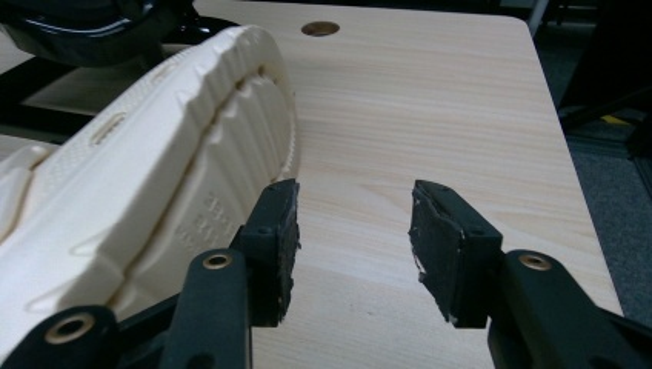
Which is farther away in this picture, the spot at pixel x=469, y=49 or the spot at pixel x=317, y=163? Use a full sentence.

Comparing the spot at pixel x=469, y=49 with the spot at pixel x=317, y=163, the object at greater depth is the spot at pixel x=469, y=49.

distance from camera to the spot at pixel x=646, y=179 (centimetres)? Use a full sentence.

The z-distance from the camera to the spot at pixel x=646, y=179 is 105.6 cm.

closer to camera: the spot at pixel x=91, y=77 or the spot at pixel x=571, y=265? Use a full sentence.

Of the spot at pixel x=91, y=77 and the spot at pixel x=571, y=265, the one in front from the camera's view is the spot at pixel x=571, y=265.

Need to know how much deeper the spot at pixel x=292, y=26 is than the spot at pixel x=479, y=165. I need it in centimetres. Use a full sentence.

The difference in camera distance, the spot at pixel x=292, y=26 minus the spot at pixel x=479, y=165, is 18.7 cm.

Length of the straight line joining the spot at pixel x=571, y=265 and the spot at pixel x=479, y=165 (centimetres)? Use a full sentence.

The distance separating the spot at pixel x=571, y=265 and the spot at pixel x=479, y=165 is roughly 8.7 cm.

